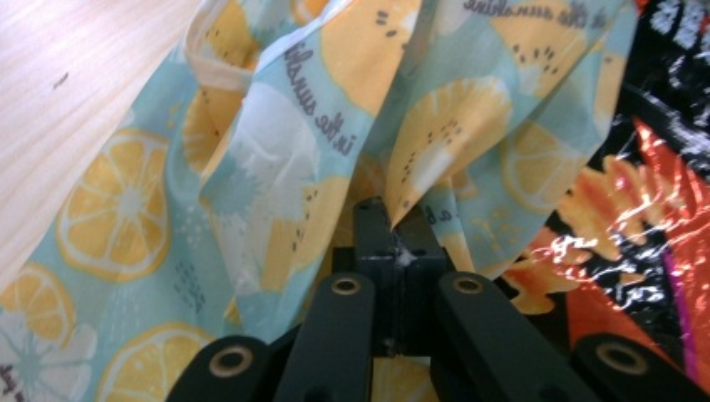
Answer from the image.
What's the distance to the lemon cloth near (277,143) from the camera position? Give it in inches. I'd estimate 3.9 inches.
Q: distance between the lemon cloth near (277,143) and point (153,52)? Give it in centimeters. I get 12.7 centimeters.
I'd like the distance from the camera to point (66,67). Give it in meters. Looks like 0.176 meters.
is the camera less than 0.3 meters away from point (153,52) Yes.
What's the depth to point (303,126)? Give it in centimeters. About 9.7 centimeters from the camera.
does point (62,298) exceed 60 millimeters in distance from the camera Yes.
